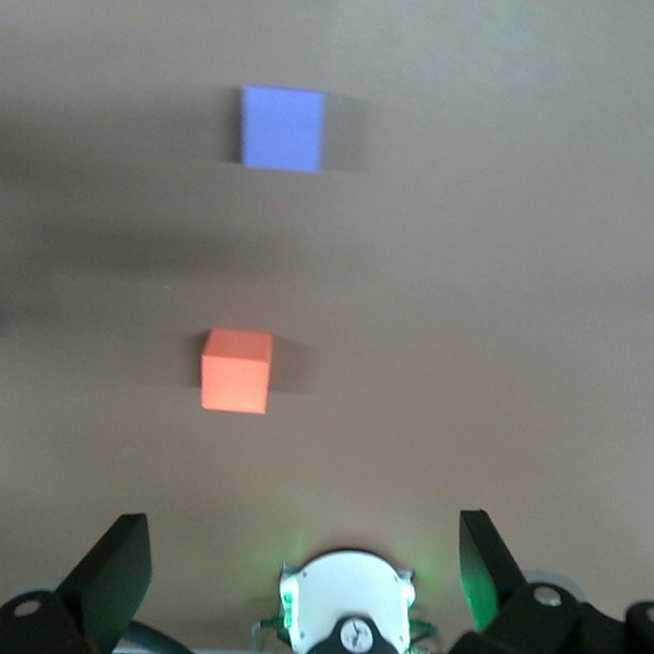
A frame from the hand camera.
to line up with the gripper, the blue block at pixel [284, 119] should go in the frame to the right.
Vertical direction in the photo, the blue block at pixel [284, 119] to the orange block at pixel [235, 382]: down.
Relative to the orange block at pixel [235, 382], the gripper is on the right.
